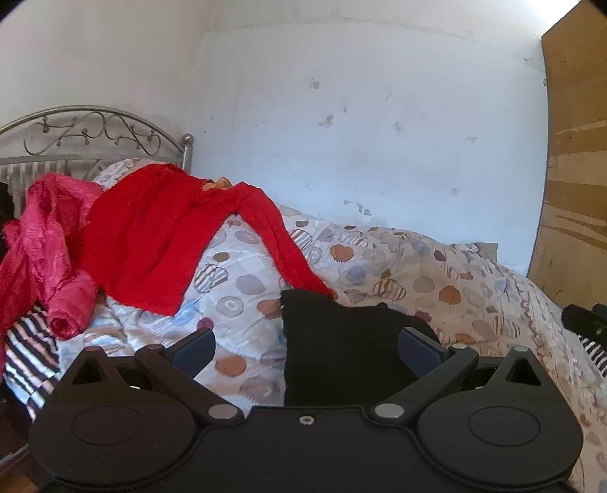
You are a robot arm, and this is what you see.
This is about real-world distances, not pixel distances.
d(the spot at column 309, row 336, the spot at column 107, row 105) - 149.9 cm
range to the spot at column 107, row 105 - 102.0 cm
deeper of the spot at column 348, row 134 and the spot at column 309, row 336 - the spot at column 348, row 134
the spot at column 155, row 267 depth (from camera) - 59.3 cm
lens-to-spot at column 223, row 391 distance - 33.4 cm
